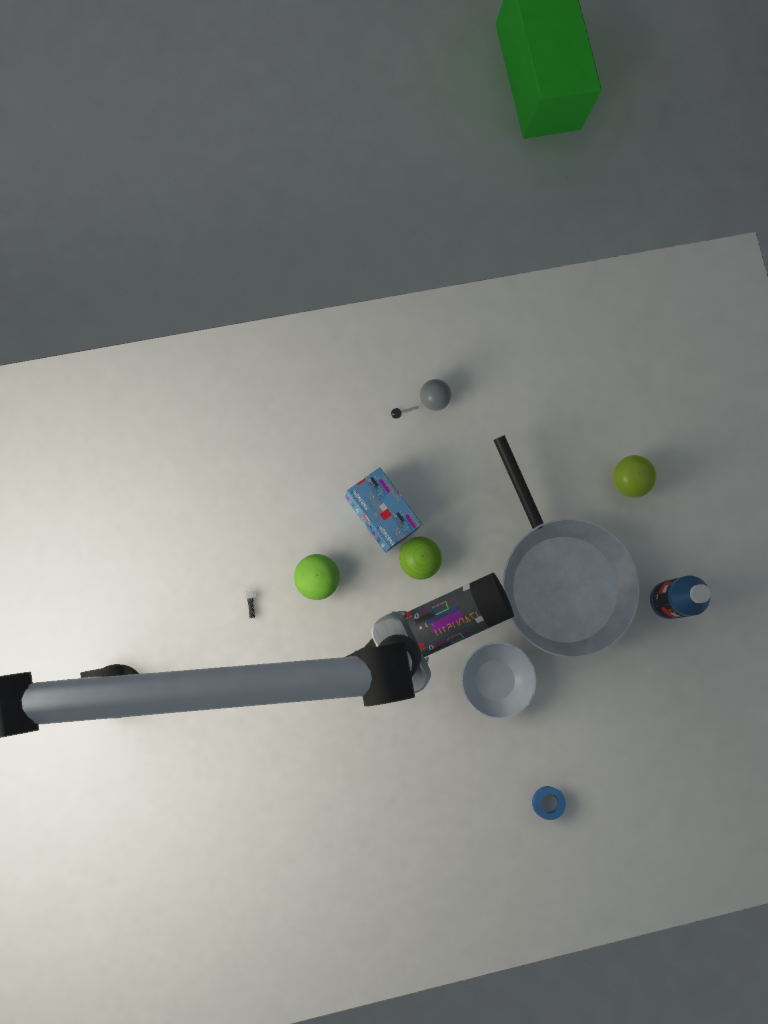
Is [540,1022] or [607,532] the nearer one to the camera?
[607,532]

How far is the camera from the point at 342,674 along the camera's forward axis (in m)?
1.384

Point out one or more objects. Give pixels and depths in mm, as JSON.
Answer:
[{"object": "pan", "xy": [567, 579], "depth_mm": 1906}, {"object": "box", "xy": [382, 509], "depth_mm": 1822}]

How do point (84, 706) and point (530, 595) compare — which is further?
point (530, 595)

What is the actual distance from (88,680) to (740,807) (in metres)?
1.158

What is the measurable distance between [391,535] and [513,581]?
0.243m

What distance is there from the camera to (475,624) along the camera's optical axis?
166.2 centimetres

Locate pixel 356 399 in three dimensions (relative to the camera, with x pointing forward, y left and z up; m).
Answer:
(1.926, 0.049, 0.200)

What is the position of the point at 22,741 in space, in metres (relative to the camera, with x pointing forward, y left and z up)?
(1.792, 0.597, -0.379)

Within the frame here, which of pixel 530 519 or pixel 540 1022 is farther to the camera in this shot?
pixel 540 1022

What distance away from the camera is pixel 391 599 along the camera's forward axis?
1.879 meters

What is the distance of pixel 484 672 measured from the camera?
6.134ft

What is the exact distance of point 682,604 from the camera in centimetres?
179.6

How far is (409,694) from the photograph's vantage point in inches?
54.93

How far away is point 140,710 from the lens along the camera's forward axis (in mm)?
1345

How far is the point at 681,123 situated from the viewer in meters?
2.856

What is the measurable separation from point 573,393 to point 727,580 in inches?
17.02

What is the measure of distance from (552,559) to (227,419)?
0.621m
